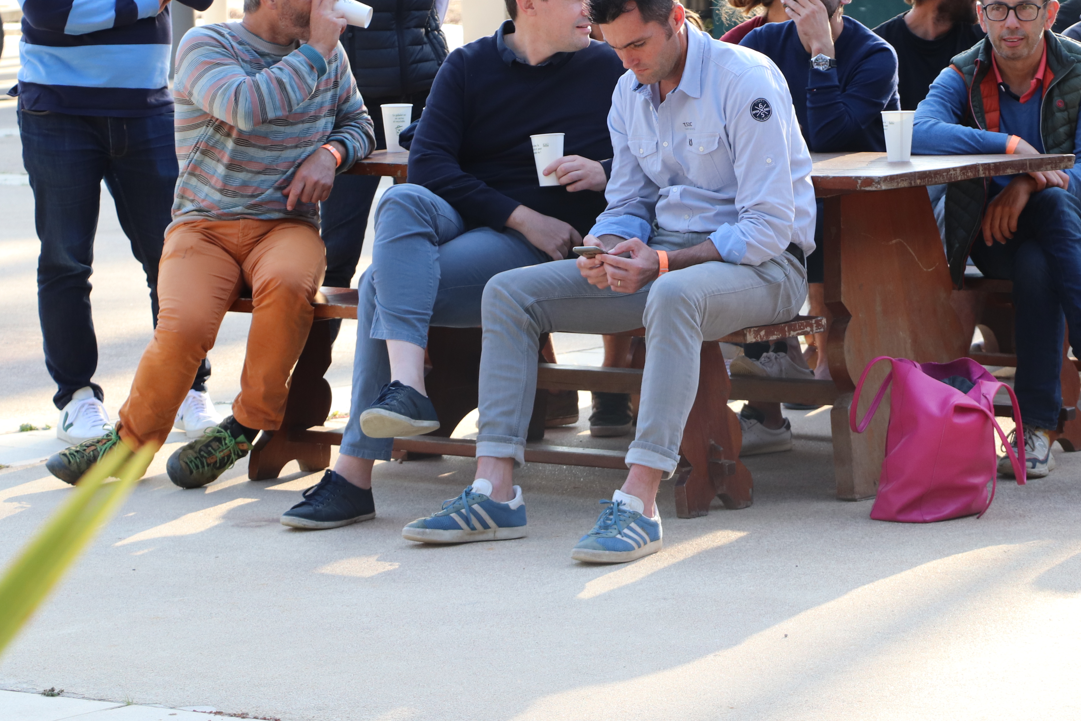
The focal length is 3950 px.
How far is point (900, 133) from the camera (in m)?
9.839
